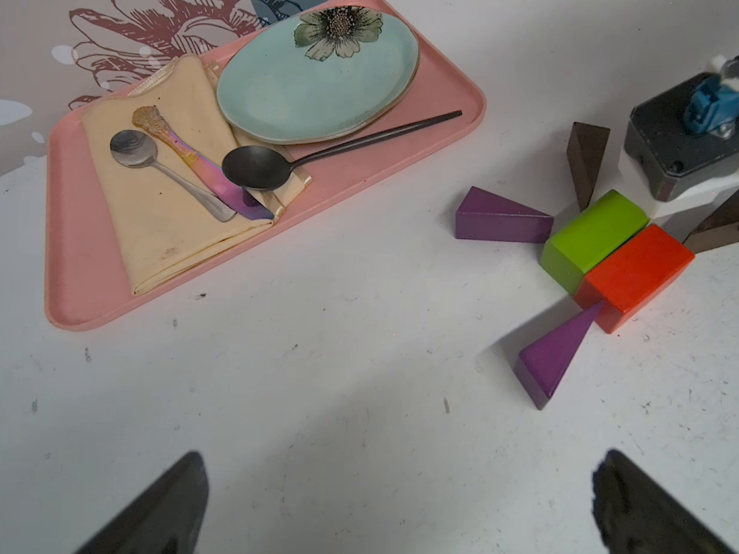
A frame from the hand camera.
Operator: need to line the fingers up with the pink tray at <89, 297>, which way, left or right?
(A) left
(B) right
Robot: A
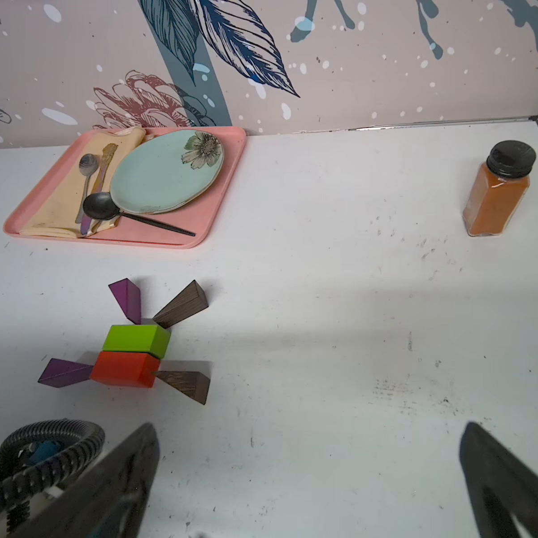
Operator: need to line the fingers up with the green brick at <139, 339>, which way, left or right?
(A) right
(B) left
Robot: B
